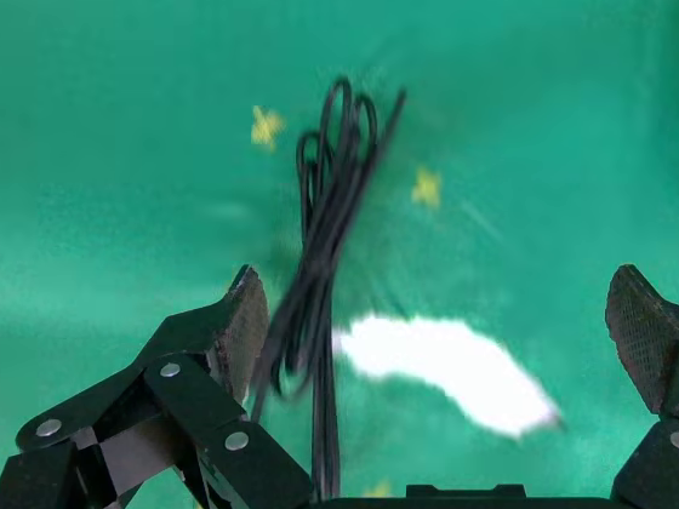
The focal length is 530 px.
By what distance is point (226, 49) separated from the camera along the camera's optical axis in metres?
0.206

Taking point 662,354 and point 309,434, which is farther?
point 309,434

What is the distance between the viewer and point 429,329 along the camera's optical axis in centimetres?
22.2

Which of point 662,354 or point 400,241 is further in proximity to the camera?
point 400,241

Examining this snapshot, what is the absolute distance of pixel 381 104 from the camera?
21.8 cm

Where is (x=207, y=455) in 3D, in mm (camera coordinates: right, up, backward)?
(-19, -30, -82)

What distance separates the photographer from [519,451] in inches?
9.08

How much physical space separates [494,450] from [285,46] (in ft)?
0.629

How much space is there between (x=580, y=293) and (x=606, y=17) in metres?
0.133

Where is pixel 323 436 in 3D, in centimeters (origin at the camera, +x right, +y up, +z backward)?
(-0.6, -7.2, -21.2)

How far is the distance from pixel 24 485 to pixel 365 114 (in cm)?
17.3

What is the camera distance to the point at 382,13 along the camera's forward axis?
217 millimetres

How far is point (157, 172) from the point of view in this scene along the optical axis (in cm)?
20.4

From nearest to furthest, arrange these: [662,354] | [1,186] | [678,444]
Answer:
1. [678,444]
2. [662,354]
3. [1,186]

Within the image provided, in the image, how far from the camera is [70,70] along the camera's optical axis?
0.197 m

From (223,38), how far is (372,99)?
6.2 cm

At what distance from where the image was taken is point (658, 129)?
0.242 meters

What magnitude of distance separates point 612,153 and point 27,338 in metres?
0.253

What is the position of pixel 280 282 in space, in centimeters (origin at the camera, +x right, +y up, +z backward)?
(-2.2, -1.1, -21.2)

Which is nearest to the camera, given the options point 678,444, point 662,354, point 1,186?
point 678,444

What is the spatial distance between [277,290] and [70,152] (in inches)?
3.45

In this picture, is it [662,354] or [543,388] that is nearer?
[662,354]

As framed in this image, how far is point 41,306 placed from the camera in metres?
0.197
